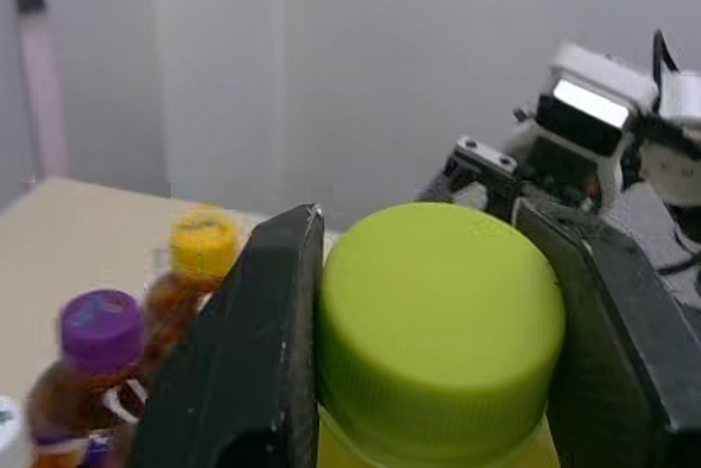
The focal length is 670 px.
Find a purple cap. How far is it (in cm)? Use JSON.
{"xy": [98, 320], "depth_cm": 24.5}
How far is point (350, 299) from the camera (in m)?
0.079
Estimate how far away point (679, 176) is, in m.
0.377
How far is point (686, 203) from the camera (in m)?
0.391
